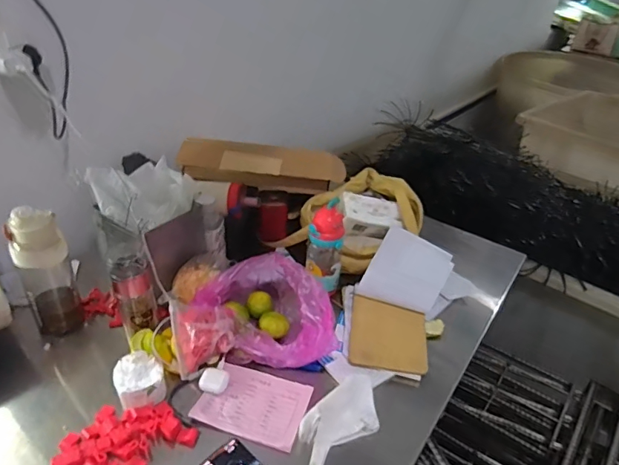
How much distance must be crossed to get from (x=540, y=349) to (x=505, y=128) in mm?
1748

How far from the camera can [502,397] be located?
120.9 centimetres

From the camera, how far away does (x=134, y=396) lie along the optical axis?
75.1 cm

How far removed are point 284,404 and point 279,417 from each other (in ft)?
0.088

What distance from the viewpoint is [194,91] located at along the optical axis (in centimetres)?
151.9

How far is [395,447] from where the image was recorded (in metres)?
0.743

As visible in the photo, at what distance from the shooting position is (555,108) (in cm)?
208.2

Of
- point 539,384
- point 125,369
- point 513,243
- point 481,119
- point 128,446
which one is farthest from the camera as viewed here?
point 481,119

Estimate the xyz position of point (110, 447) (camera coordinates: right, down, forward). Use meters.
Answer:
(-0.295, 0.318, 0.696)

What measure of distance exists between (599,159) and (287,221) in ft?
4.535

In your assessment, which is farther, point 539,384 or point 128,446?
point 539,384

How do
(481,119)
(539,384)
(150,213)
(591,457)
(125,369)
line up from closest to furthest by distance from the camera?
(125,369) → (150,213) → (591,457) → (539,384) → (481,119)

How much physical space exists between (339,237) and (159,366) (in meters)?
0.402

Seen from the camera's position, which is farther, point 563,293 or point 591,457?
point 563,293

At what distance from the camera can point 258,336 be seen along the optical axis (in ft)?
2.681

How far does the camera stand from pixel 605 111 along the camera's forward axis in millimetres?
2383

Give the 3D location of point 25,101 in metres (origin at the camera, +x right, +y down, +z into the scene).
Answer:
(-0.562, -0.259, 0.930)

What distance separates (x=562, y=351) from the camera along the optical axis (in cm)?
126.7

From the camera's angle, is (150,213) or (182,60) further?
(182,60)

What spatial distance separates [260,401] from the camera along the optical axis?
0.793 metres

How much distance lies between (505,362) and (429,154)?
0.607m

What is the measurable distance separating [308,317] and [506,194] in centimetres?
83.0

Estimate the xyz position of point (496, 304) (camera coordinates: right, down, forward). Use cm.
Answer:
(40.6, 15.7, 101.8)
